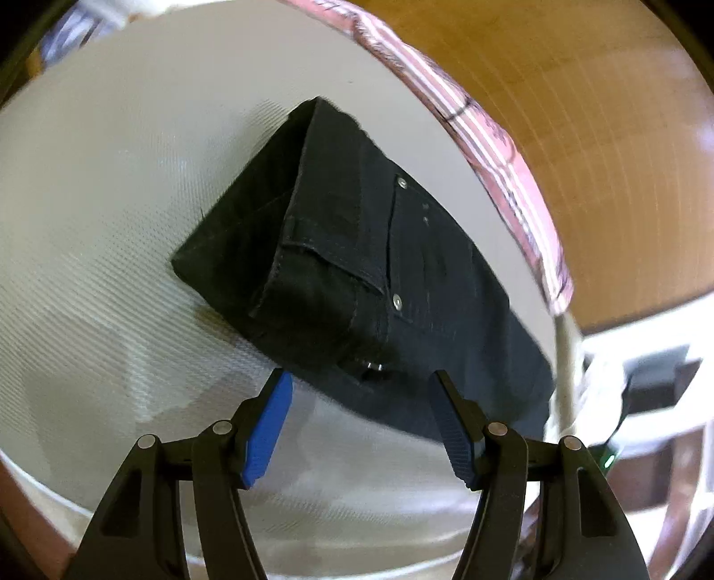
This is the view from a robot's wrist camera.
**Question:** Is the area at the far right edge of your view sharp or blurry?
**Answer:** Blurry

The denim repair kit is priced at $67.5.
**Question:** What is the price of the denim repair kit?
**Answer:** $67.5

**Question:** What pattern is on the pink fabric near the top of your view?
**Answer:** Stripes

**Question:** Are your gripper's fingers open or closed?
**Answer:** Open

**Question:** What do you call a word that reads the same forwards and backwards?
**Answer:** A palindrome

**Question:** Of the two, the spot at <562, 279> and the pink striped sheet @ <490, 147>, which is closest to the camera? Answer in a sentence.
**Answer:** The pink striped sheet @ <490, 147> is the nearer one.

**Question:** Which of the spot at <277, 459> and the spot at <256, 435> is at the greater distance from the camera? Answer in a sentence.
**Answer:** The more distant is the spot at <277, 459>.

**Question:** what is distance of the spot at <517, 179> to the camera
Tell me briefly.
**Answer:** Roughly 46.0 centimetres.

